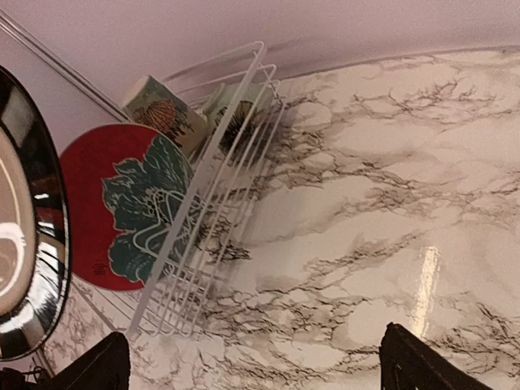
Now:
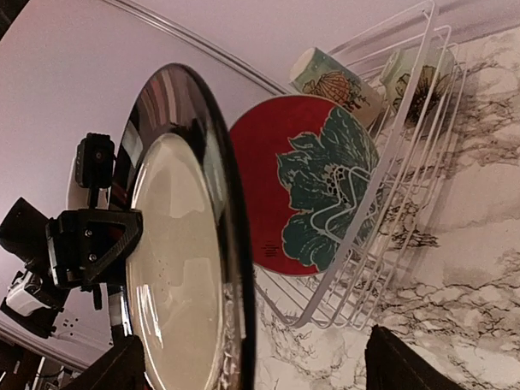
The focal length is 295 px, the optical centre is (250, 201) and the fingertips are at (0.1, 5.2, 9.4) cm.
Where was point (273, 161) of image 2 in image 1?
[98, 185]
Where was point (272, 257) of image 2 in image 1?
[101, 275]
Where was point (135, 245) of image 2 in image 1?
out of view
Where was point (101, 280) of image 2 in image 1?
out of view
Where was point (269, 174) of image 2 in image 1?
[95, 198]
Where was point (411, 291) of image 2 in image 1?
[230, 298]
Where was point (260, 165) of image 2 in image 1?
[87, 189]
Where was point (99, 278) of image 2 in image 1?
out of view
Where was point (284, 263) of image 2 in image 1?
[113, 281]
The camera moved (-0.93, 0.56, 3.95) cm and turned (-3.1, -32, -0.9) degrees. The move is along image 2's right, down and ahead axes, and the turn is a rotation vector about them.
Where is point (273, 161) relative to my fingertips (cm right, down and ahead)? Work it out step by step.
Same point in image 1: (98, 185)
Lens distortion: too large to triangulate
Depth by eye ≈ 34.1 cm
Right of the camera = (x − centre x) × depth ÷ focal length = (273 − 250) × 34.1 ÷ 295 = 2.7 cm
Down from the camera = (y − centre y) × depth ÷ focal length = (161 − 201) × 34.1 ÷ 295 = -4.6 cm
Offset = (right, down, depth) − fingertips = (2.7, -4.6, 34.1) − (0.1, 5.2, 9.4) = (2.6, -9.8, 24.7) cm
Would the fingertips close on that exact spot? no
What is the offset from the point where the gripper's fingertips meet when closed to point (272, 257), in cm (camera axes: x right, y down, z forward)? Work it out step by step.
Same point in image 1: (101, 275)
Lens distortion: too large to triangulate
Depth by eye ≈ 34.0 cm
Right of the camera = (x − centre x) × depth ÷ focal length = (272 − 250) × 34.0 ÷ 295 = 2.5 cm
Down from the camera = (y − centre y) × depth ÷ focal length = (257 − 201) × 34.0 ÷ 295 = 6.5 cm
Offset = (right, down, depth) − fingertips = (2.5, 6.5, 34.0) − (0.1, 5.2, 9.4) = (2.4, 1.3, 24.6) cm
Would the fingertips close on that exact spot? no
